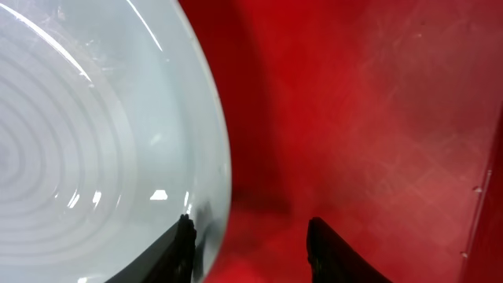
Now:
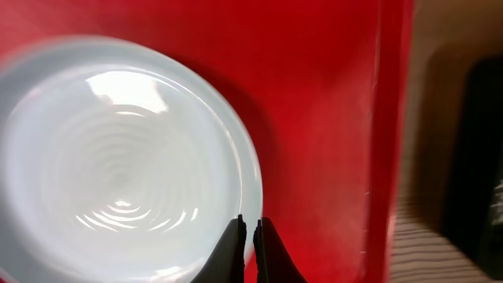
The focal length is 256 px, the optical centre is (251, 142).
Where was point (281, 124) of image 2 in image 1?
[287, 61]
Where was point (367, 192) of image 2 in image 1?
[462, 192]
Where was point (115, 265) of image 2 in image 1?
out of view
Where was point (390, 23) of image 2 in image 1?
out of view
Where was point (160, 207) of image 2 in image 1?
[80, 222]
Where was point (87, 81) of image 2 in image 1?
out of view
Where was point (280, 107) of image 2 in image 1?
[283, 22]
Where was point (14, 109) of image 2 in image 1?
out of view
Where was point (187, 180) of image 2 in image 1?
[114, 177]
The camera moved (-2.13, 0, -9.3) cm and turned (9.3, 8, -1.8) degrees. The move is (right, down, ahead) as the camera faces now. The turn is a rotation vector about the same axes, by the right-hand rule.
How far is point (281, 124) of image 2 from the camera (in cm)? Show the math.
Match in image 1: (287, 61)
Lens distortion: small
Corrected for the turn = (287, 61) rotated by (-9.3, -8, 1.8) degrees = (252, 106)
Disparity in x = 252 − 281 = -29 px
Pixels from centre = 252 − 251 = 1 px
Depth = (focal length × move right − pixels from centre × move ahead) / disparity = (256 × (-2.13) − 1 × (-9.3)) / (-29) = (-545.28 − (-9.3)) / (-29) = -535.98 / (-29) = 18.5 cm
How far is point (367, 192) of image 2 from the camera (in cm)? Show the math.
Match in image 1: (462, 192)
Lens distortion: small
Corrected for the turn = (462, 192) rotated by (-9.3, -8, 1.8) degrees = (413, 236)
Disparity in x = 413 − 367 = 46 px
Pixels from centre = 413 − 251 = 162 px
Depth = (focal length × move right − pixels from centre × move ahead) / disparity = (256 × (-2.13) − 162 × (-9.3)) / 46 = (-545.28 − (-1506.6)) / 46 = 961.32 / 46 = 20.9 cm
